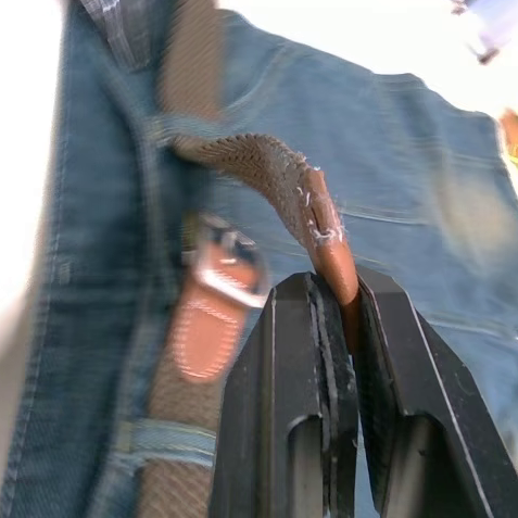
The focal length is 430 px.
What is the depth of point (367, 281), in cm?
7.8
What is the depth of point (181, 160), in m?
0.21
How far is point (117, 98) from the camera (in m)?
0.20
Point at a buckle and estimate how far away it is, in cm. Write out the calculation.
Location: (217, 232)
Endpoints: (197, 244), (269, 280)
Size in pixels = √((269 − 197)² + (280 − 244)²) = 80 px
Actual size ≈ 3.8 cm
Depth = focal length × actual size / size in pixels = 430 × 3.8 / 80 = 20.4 cm
